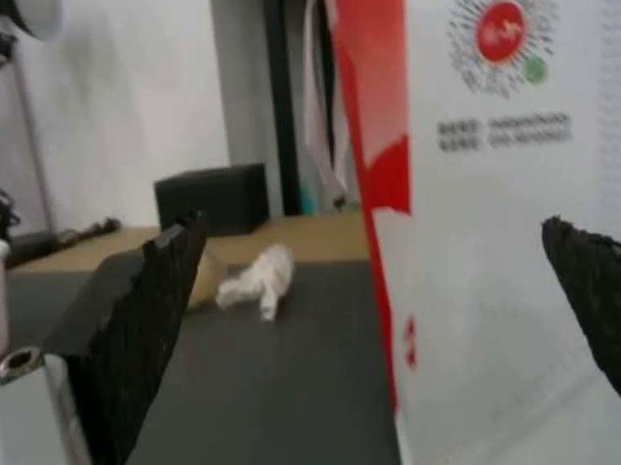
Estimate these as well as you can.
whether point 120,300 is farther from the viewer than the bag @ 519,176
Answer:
No.
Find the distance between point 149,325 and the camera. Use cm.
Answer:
9.2 centimetres.
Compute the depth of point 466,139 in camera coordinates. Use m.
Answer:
0.185 metres.
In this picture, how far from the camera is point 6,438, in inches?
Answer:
2.5 inches.
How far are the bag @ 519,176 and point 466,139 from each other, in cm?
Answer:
2.7 centimetres.
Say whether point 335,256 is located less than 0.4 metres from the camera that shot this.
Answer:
No.
